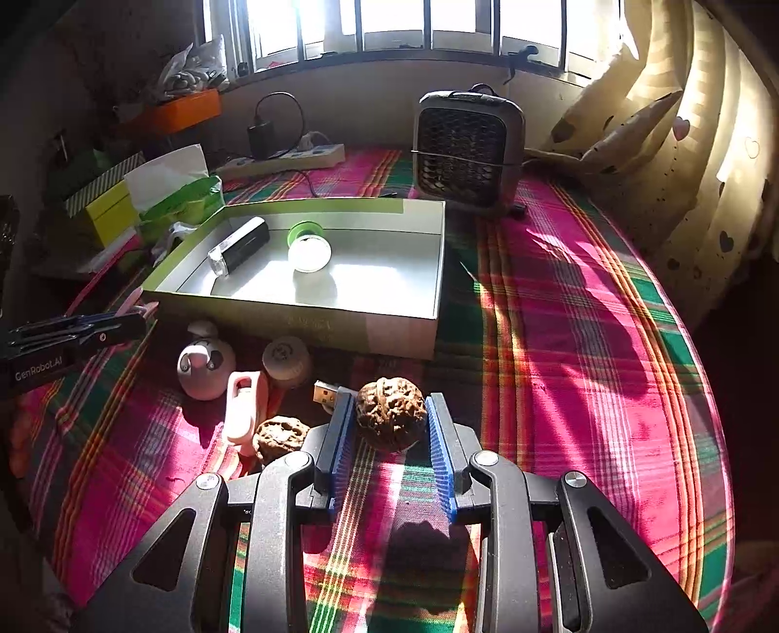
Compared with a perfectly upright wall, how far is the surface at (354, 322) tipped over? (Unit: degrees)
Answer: 0
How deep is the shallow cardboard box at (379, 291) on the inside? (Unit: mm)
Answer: 35
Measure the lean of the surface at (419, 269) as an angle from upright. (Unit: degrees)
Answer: 89
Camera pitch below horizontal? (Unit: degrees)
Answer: 46
